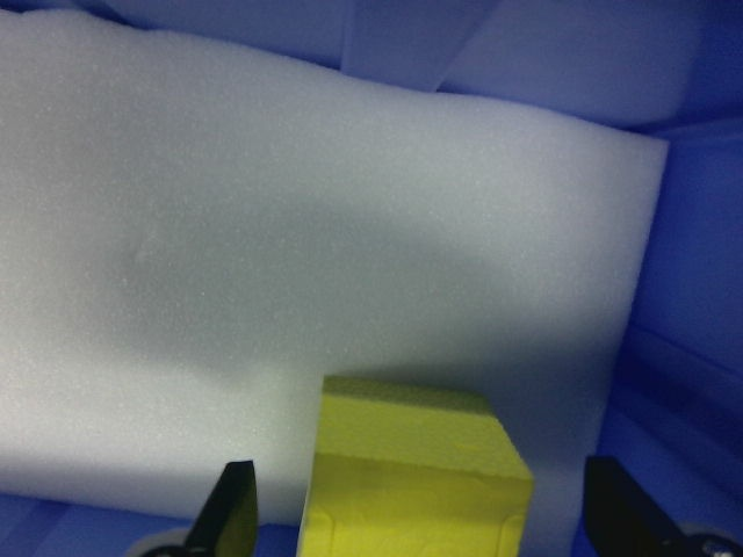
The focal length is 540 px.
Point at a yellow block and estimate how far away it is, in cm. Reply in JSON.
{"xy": [417, 476], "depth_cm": 15.0}
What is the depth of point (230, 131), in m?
0.182
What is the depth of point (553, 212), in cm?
19.4
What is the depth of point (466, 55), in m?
0.143
